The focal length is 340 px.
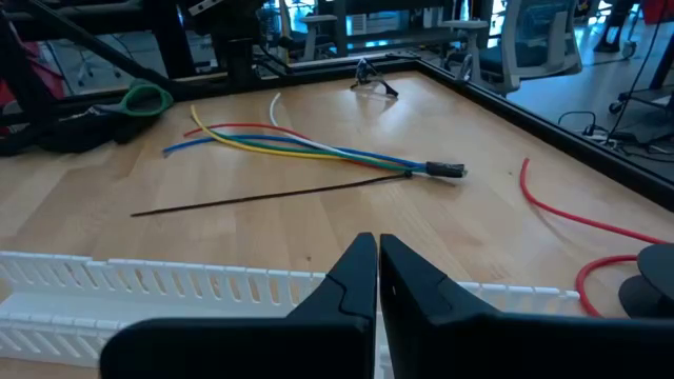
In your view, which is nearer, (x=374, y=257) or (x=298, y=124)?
(x=374, y=257)

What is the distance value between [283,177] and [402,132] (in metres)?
0.195

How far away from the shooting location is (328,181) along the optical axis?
410mm

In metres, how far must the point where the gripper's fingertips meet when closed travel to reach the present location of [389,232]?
0.230

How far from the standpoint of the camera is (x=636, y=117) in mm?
2428

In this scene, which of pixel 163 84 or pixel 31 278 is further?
pixel 163 84

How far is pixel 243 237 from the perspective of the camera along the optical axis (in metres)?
0.342

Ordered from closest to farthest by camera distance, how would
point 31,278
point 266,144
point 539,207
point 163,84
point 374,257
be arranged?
point 374,257 → point 31,278 → point 539,207 → point 266,144 → point 163,84

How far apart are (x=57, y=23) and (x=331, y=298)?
0.743m

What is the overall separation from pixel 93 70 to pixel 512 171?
3.054 meters

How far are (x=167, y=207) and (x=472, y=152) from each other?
15.09 inches

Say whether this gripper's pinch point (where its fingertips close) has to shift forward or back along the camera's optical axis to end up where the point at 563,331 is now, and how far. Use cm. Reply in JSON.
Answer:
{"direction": "back", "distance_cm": 7.4}

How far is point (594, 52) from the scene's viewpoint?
3.171 meters

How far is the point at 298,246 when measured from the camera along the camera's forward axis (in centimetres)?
32.6

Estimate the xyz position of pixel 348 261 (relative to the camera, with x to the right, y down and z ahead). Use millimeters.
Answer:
(2, 17, 82)

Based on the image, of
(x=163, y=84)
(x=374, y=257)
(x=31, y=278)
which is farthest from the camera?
(x=163, y=84)

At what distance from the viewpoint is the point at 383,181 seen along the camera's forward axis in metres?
0.411

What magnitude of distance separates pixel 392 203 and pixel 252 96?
1.416 ft

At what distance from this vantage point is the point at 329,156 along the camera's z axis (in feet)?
1.454

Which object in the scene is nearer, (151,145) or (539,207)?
(539,207)

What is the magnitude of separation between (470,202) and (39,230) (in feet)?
1.482

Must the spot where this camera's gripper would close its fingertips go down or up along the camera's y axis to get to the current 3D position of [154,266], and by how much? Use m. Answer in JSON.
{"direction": "down", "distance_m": 0.035}

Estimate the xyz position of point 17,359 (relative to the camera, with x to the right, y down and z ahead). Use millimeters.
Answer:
(-223, 116, 234)

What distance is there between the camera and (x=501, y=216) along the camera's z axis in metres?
0.345

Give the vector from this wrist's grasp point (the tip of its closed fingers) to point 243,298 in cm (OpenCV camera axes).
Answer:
(-7.9, 5.7, 13.0)

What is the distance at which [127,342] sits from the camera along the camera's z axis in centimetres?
3.5

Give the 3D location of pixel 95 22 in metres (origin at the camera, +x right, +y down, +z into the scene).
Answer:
(-0.564, -0.387, 0.777)
